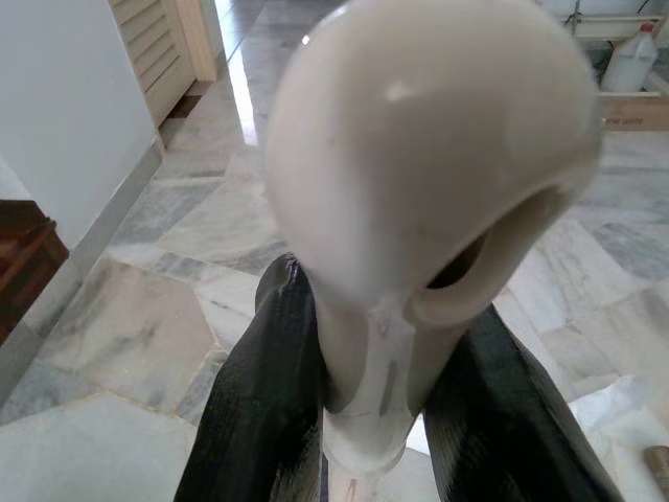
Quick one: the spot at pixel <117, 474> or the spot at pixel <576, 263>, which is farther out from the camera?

The spot at pixel <576, 263>.

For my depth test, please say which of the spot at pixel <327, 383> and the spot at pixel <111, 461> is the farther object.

The spot at pixel <111, 461>.

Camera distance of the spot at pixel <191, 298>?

Approx. 103.5 centimeters.

